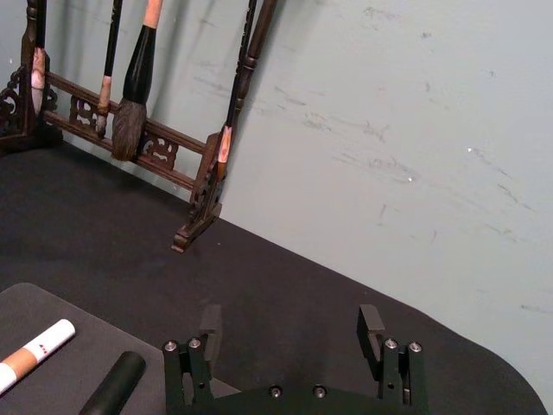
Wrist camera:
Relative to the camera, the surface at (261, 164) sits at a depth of 41.0 cm.
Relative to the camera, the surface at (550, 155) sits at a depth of 31.9 cm.
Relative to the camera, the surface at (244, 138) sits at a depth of 40.5 cm.
